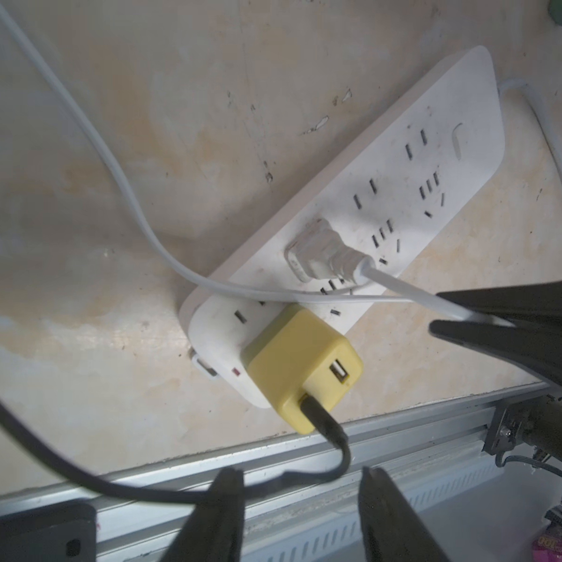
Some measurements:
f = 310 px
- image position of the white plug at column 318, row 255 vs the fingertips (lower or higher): higher
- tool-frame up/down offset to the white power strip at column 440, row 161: 7 centimeters up
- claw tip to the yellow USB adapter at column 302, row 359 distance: 5 centimeters
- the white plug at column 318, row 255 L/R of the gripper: right
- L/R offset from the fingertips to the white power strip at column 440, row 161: 9 centimeters to the right
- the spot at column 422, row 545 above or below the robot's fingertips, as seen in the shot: below
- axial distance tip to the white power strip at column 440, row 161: 14 centimeters
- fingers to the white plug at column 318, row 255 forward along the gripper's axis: 8 centimeters
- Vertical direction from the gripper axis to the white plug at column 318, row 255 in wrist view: up
